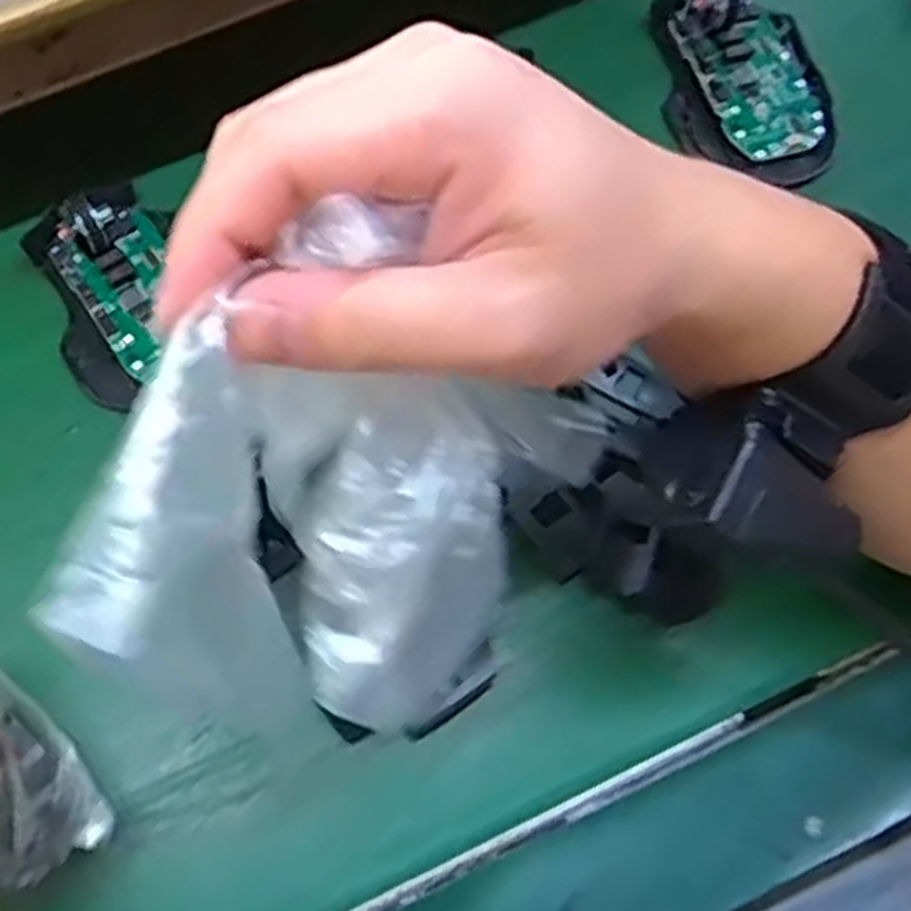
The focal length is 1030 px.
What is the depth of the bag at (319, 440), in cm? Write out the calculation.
Endpoints: (426, 206), (130, 684)
Actual size ≈ 12.6 cm
Size in pixels = √((426 - 130)² + (684 - 206)²) = 562 px
Depth = focal length × actual size / size in pixels = 1030 × 12.6 / 562 = 23.1 cm
